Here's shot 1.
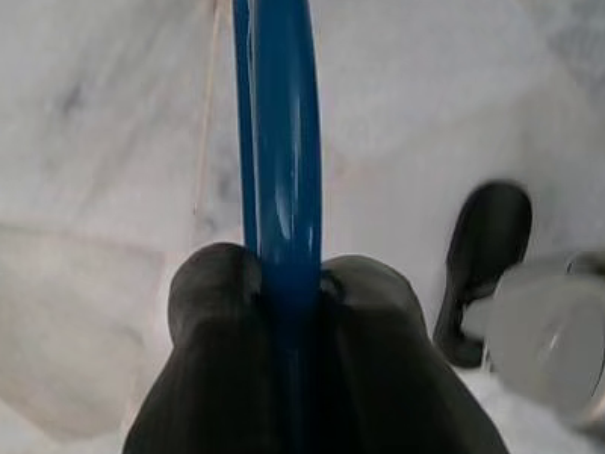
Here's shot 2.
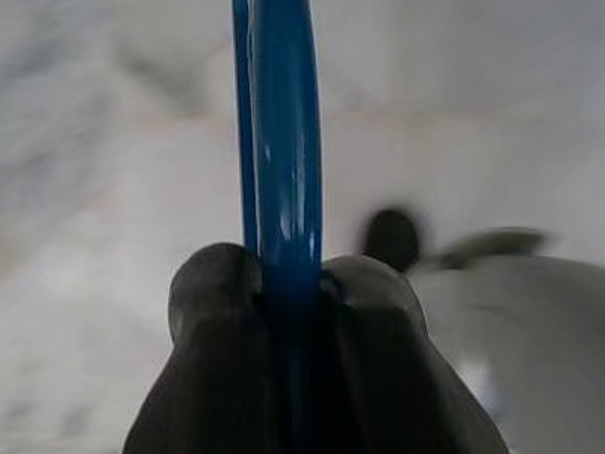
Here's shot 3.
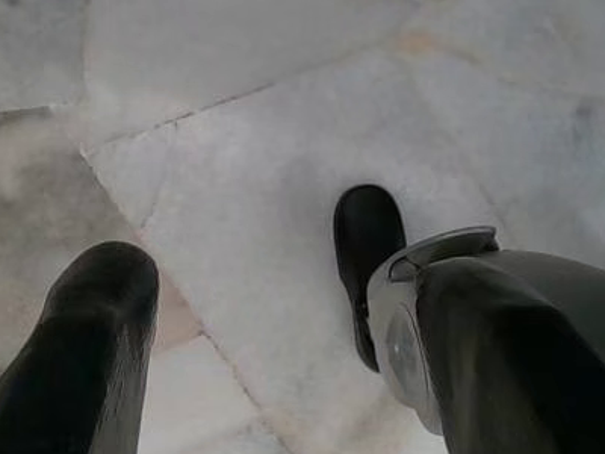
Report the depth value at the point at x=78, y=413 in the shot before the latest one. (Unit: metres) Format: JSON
{"answer_m": 0.698}
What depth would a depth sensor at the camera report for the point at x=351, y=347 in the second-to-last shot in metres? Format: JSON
{"answer_m": 0.070}
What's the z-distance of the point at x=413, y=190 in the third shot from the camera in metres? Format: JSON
{"answer_m": 0.641}
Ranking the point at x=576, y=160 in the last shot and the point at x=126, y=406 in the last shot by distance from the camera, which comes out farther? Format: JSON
{"answer": "point at x=576, y=160 in the last shot"}
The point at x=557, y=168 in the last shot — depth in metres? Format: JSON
{"answer_m": 0.643}
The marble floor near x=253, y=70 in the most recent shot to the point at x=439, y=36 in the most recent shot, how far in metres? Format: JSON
{"answer_m": 0.185}
